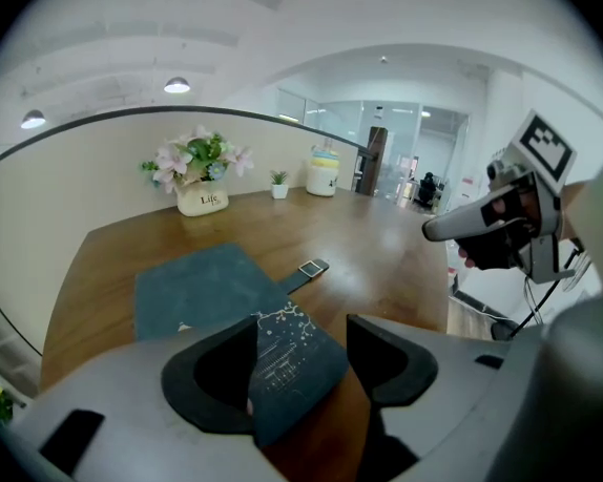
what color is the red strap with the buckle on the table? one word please dark
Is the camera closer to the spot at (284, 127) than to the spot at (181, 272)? No.
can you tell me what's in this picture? a wide-angle view from a gripper over a wooden table with a dark decorated item, potted plants and a white jar on it, and another device with a black and white marker off to the right.
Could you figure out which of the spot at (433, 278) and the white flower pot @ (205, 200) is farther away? The white flower pot @ (205, 200).
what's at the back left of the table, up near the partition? it's a bunch of pink and white flowers in a cream pot.
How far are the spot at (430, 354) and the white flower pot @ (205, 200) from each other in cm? ~41.0 cm.
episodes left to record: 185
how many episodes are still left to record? 185 episodes
